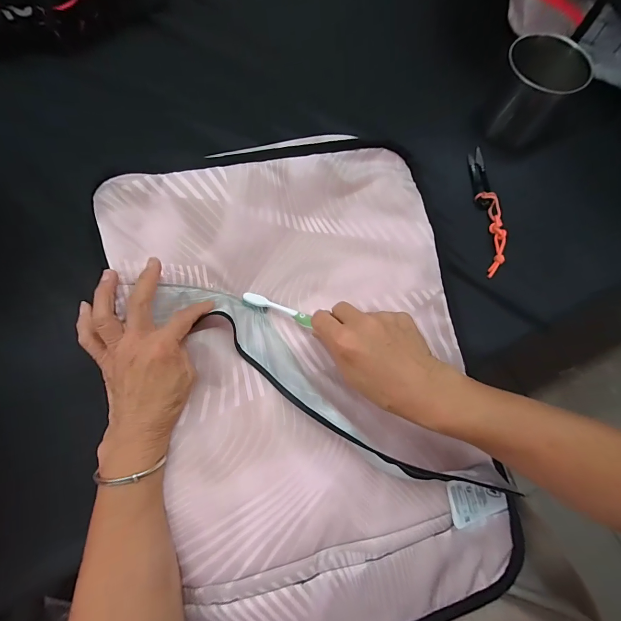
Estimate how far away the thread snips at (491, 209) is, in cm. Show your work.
Endpoints: (478, 146), (499, 268)
True span ≈ 16.1 cm
Span in pixels = √((499 − 478)² + (268 − 146)²) = 124 px
Focal length ≈ 330 px
Distance from the camera = focal length × true span ÷ span in pixels = 330 × 16.1 ÷ 124 = 42.8 cm
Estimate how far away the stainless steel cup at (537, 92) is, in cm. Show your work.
Endpoints: (574, 42), (485, 137)
True span ≈ 17.7 cm
Span in pixels = √((574 − 485)² + (137 − 42)²) = 130 px
Distance from the camera = focal length × true span ÷ span in pixels = 330 × 17.7 ÷ 130 = 44.9 cm
